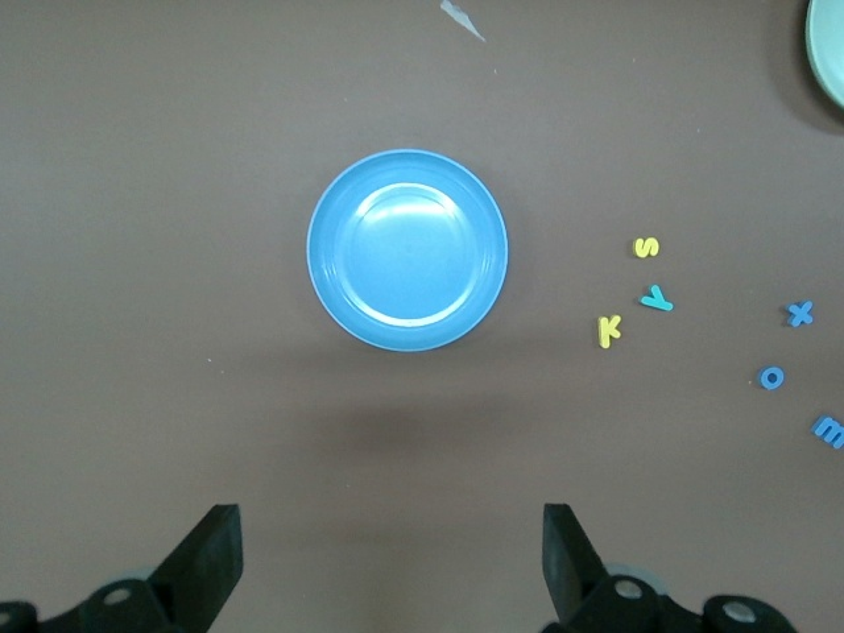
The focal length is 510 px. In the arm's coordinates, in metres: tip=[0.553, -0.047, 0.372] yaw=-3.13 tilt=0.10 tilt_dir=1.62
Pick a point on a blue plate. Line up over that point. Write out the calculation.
Blue plate: pixel (409, 234)
Spot straight below the gripper: (414, 315)
Error right in the image ≈ -0.004 m
Error up in the image ≈ 0.082 m
Image right, in the arm's axes = (cos(yaw), sin(yaw)) = (cos(-3.13), sin(-3.13)) = (-1.000, -0.012)
Image up, in the arm's axes = (-sin(yaw), cos(yaw)) = (0.012, -1.000)
Move = error right * image right + error up * image up = -0.004 * (-1.000, -0.012) + 0.082 * (0.012, -1.000) = (0.005, -0.082) m
Goal = tip + move = (0.553, -0.047) + (0.005, -0.082) = (0.558, -0.129) m
Distance to move = sqrt(0.005^2 + (-0.082)^2) = 0.082 m
Lined up before the move (within 0.02 m)? 0.082 >= 0.02, so no
